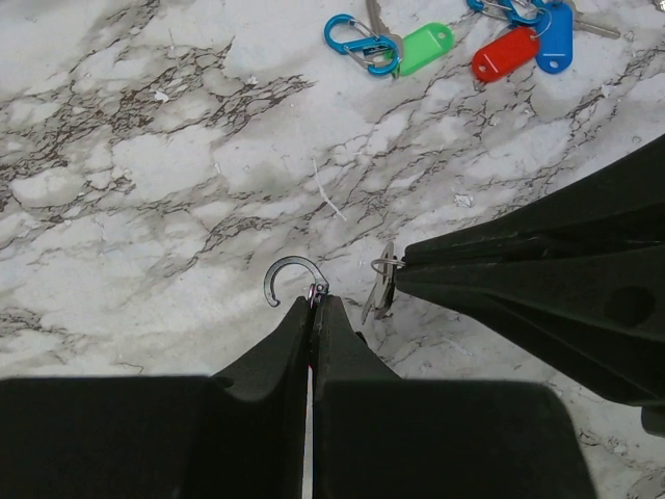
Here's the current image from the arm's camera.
If an outpainting tool extended the scene outward past the silver metal key at [580, 25], away from the blue clip at [372, 44], which border would grow, right or left?
Right
If columns are counted from the image's right edge, is the green key at [430, 42]'s column number minus the silver metal key at [580, 25]'s positive or negative?
Positive
